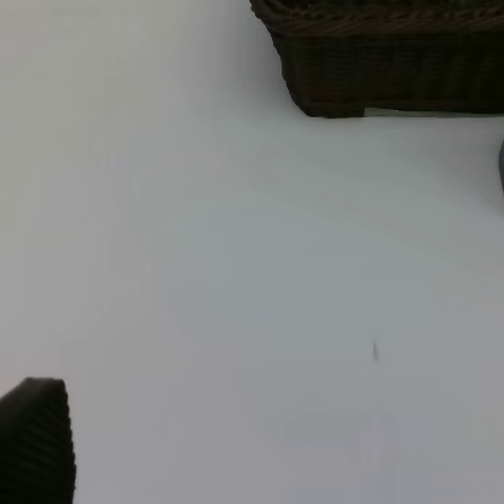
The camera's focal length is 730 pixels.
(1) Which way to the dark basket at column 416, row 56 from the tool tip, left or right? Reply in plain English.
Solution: The lateral correction needed for the dark basket at column 416, row 56 is to the right.
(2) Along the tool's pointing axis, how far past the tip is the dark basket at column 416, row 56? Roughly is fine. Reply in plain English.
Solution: The dark basket at column 416, row 56 lies ahead of the gripper tips, along the gripper axis, by 0.38m.
